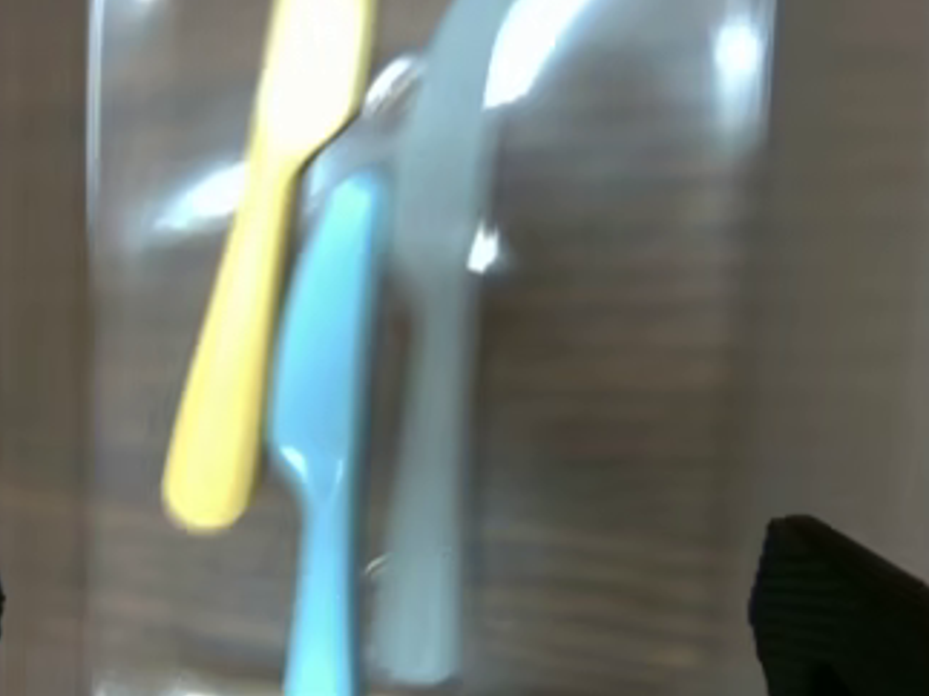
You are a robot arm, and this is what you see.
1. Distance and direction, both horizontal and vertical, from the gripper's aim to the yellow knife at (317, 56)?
left: 0.011m and up: 0.015m
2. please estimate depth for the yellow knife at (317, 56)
approximately 0.217m
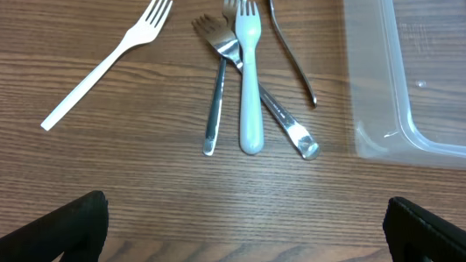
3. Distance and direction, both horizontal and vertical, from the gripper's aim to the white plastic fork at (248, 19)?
right: 0.001m and up: 0.023m
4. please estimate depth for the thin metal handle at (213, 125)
approximately 0.268m
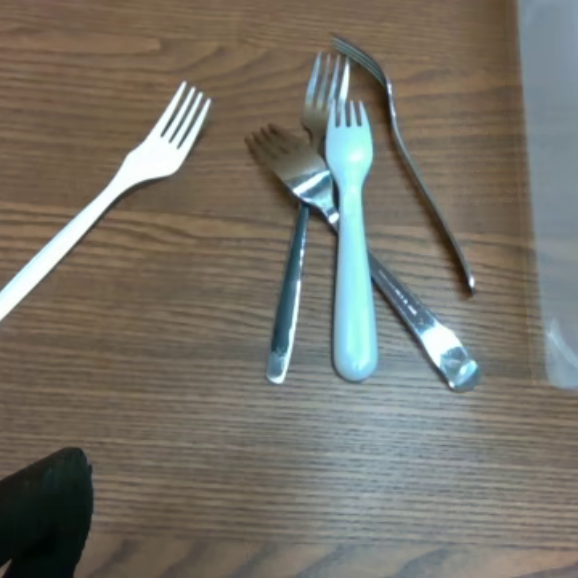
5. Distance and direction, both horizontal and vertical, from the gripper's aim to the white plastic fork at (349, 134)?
right: 0.001m and up: 0.023m
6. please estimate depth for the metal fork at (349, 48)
approximately 0.332m
